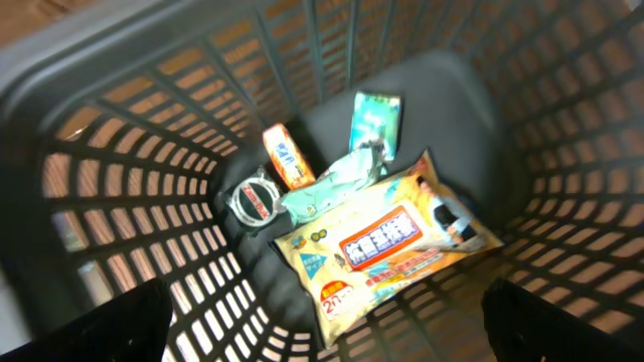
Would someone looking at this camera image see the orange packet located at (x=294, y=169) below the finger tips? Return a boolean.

false

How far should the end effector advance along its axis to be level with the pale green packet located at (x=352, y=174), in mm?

~245 millimetres

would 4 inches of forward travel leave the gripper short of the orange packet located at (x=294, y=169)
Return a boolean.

true

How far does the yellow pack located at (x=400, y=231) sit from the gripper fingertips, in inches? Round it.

~10 inches

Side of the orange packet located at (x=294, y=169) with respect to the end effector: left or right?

left

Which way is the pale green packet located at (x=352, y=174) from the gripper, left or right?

right

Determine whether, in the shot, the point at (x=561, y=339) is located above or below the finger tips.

below

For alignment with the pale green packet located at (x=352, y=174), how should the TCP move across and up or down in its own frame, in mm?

30 millimetres right; 74 millimetres down

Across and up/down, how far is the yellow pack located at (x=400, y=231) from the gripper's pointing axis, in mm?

81 millimetres right; 129 millimetres down

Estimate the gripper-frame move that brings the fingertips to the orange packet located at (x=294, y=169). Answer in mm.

32 millimetres left; 69 millimetres down; 246 millimetres forward

